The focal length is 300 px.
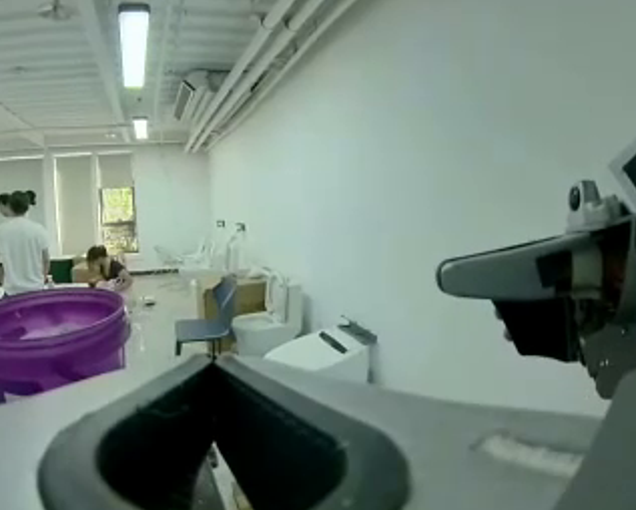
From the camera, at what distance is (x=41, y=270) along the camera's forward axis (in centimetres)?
166.8

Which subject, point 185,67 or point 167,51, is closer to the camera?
point 167,51

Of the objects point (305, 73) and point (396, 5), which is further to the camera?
point (305, 73)

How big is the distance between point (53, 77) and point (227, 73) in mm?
1914

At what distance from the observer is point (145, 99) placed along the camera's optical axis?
120.02 inches

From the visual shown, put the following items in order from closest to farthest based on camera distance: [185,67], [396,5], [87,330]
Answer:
[87,330] → [396,5] → [185,67]

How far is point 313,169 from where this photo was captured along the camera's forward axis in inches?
92.27

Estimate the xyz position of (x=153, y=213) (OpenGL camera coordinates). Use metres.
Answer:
(-2.402, 0.577, -3.996)

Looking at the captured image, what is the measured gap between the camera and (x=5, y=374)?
0.147m

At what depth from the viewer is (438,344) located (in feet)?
5.133

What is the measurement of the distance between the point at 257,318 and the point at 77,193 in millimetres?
3299

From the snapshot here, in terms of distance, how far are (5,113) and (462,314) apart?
495.2 cm

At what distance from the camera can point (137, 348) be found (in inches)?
98.19

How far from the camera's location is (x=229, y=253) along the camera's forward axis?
3755 millimetres

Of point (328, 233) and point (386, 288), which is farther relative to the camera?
point (328, 233)

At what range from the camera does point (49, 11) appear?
32.04 inches

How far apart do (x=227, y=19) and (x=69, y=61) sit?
1576 mm

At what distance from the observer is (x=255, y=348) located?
2.419 metres

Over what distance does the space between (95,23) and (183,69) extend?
4.744 ft

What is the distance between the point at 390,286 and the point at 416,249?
290 mm

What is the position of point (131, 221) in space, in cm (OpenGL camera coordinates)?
(-270.2, 43.8, -384.9)

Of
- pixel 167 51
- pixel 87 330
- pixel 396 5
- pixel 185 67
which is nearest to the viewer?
pixel 87 330

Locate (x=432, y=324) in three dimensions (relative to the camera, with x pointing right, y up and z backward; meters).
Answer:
(0.577, -0.346, -1.594)
